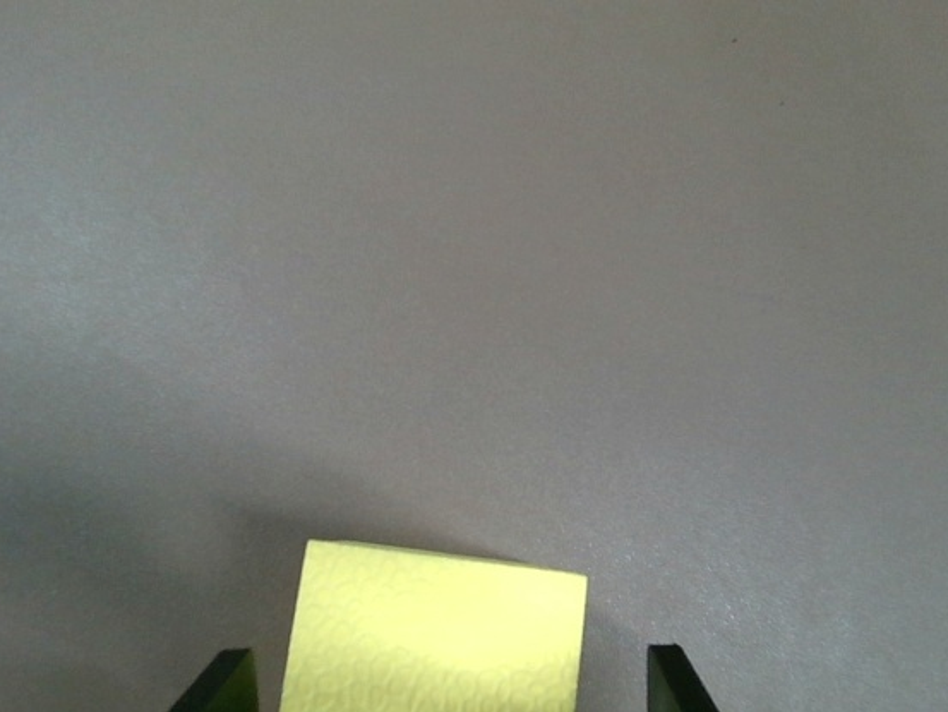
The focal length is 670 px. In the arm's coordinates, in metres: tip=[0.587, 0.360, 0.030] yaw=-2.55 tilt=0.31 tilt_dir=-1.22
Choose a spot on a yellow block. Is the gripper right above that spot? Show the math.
Yellow block: pixel (431, 678)
Going straight down, the gripper lands at: (454, 656)
Offset right in the picture: about -0.005 m
Offset up in the picture: about 0.001 m
Picture right, in the arm's axes = (cos(yaw), sin(yaw)) = (cos(-2.55), sin(-2.55)) = (-0.830, -0.558)
Picture up, in the arm's axes = (-sin(yaw), cos(yaw)) = (0.558, -0.830)
Move = offset right * picture right + offset up * picture up = -0.005 * (-0.830, -0.558) + 0.001 * (0.558, -0.830) = (0.005, 0.002) m
New position = tip + move = (0.587, 0.360) + (0.005, 0.002) = (0.592, 0.362) m
Distance to move = sqrt(0.005^2 + 0.002^2) = 0.005 m
Lined up (within 0.02 m)? 0.005 < 0.02, so yes
